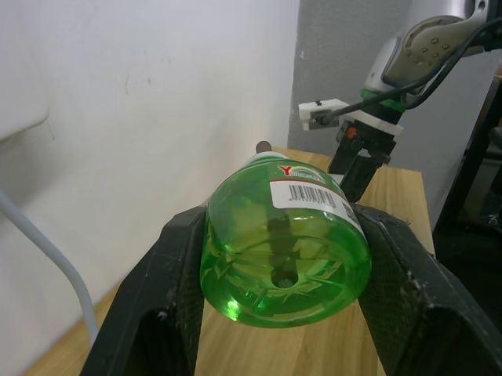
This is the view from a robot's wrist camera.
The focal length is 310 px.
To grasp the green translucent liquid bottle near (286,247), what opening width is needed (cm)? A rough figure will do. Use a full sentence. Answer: The real width of the green translucent liquid bottle near (286,247) is roughly 4 cm.
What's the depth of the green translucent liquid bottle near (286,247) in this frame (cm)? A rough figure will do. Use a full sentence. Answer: The estimated depth of the green translucent liquid bottle near (286,247) from the camera is 7 cm.
